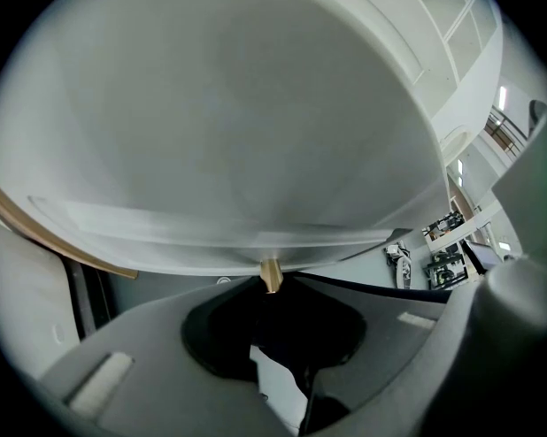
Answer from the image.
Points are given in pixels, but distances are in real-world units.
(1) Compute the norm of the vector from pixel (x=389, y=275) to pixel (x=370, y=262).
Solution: 34.8 cm
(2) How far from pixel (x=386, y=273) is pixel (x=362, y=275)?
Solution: 41.4 cm
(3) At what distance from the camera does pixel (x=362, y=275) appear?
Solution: 96.0 cm
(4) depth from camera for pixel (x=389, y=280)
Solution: 103.4 cm
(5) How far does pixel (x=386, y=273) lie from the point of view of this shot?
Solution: 106.6 cm
